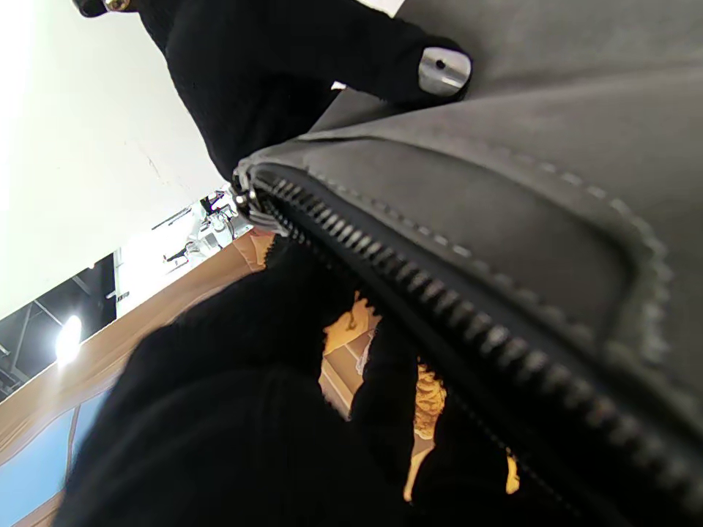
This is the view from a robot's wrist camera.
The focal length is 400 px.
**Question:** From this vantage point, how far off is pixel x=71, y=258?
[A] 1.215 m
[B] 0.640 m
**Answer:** A

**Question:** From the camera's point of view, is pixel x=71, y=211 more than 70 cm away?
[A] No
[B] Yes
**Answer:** B

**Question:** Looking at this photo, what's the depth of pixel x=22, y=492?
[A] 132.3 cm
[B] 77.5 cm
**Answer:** B

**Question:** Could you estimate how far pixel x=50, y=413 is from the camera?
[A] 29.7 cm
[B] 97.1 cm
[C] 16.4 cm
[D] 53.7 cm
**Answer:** B

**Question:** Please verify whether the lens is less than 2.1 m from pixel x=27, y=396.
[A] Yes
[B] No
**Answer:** A

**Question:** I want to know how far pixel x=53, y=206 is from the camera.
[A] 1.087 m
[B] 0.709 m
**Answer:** A

